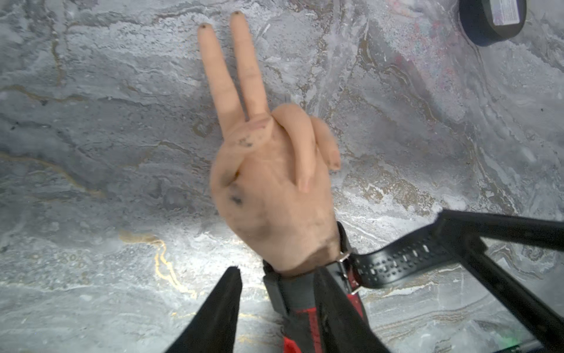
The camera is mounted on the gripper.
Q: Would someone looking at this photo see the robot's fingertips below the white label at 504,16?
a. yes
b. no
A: a
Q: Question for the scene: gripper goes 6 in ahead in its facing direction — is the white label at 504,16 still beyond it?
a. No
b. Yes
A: b
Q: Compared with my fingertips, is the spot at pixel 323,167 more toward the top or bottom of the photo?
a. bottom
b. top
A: b
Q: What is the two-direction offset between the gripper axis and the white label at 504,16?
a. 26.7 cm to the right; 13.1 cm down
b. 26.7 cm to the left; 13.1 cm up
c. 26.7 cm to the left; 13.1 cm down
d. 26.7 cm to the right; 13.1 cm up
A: d
